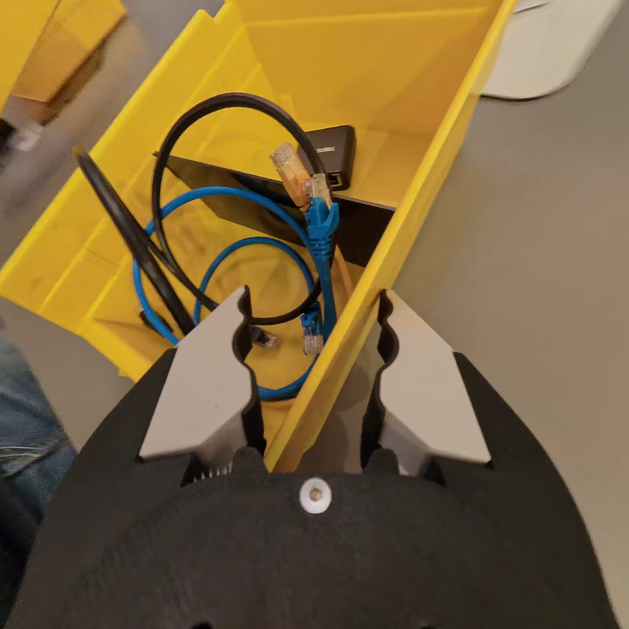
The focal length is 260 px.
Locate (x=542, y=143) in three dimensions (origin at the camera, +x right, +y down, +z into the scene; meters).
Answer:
(0.170, -0.128, 0.197)

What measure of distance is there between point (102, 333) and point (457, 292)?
25.6 cm

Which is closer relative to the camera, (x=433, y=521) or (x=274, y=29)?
(x=433, y=521)

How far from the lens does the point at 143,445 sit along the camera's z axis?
0.201 feet

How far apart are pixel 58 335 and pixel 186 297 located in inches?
6.85

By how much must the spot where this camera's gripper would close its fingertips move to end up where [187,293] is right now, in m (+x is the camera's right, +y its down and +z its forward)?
(-0.116, -0.004, 0.088)

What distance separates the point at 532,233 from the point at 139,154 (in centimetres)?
28.1

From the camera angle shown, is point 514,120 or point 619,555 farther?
point 514,120

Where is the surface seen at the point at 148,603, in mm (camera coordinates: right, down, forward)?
(-24, 41, 38)

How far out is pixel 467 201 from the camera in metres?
0.200

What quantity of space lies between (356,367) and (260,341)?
73 mm

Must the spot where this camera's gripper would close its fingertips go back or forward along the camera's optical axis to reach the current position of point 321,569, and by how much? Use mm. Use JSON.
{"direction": "back", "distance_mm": 111}

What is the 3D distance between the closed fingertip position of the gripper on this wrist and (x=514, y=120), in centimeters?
21.9

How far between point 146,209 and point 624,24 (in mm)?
402

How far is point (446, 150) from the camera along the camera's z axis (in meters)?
0.133

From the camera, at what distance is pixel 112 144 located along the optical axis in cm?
17.8

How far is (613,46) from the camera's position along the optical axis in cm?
20.5

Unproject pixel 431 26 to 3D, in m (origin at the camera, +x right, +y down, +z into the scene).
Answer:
(0.072, -0.178, 0.163)

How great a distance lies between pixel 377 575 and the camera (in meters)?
0.041

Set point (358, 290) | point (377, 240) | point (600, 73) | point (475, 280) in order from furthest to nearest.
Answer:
point (600, 73)
point (475, 280)
point (377, 240)
point (358, 290)

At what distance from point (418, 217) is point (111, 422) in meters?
0.161

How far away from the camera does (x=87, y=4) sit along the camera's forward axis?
1.682 ft

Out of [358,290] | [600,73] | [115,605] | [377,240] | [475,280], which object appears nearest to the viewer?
[115,605]

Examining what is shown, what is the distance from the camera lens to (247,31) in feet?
0.706

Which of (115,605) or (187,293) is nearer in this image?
(115,605)

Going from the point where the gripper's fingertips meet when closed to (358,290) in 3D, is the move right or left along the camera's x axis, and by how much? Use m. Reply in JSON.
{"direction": "right", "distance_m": 0.017}

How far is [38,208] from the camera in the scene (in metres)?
0.398
